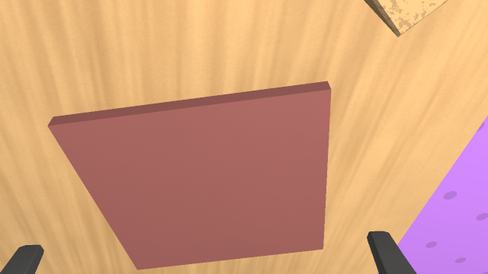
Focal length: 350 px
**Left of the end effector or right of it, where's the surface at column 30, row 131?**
Left.

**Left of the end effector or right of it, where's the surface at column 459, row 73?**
Right.

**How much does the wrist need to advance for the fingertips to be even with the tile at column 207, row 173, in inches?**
About 1.2 in.

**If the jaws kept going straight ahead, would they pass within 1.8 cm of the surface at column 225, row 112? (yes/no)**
No.

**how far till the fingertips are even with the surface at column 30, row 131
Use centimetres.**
About 3.7 cm.

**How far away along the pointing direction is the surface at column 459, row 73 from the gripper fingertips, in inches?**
About 1.5 in.

